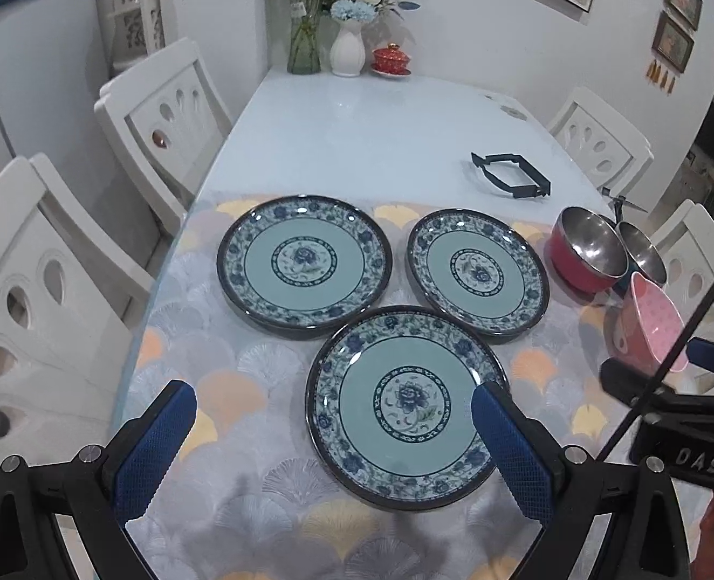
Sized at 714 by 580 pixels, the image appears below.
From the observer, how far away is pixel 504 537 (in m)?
0.20

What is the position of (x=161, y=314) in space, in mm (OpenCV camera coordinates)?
(-184, 24, 274)

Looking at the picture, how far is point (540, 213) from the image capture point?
47.2 cm

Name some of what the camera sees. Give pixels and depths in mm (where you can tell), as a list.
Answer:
- bare white table (362, 133): 541 mm
- red steel-lined bowl (586, 249): 377 mm
- smaller steel bowl (643, 252)
- red lidded cup (392, 61): 720 mm
- pink bowl (651, 325)

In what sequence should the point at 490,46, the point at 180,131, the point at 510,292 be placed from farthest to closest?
1. the point at 490,46
2. the point at 180,131
3. the point at 510,292

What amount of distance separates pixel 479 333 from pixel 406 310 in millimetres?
76

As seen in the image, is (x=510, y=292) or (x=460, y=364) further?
(x=510, y=292)

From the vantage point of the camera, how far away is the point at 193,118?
1.752ft

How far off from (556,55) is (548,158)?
20.49 inches

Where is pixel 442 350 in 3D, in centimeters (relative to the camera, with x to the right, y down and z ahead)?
(7.8, 5.4, 29.2)

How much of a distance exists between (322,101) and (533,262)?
53.3cm

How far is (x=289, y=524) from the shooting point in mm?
193

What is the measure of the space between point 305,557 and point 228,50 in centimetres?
90.8

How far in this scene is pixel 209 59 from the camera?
0.60 metres

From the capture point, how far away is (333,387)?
255mm

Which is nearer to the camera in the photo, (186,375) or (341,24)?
(186,375)

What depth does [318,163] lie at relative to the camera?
0.47 metres

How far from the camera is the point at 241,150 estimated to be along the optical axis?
477mm
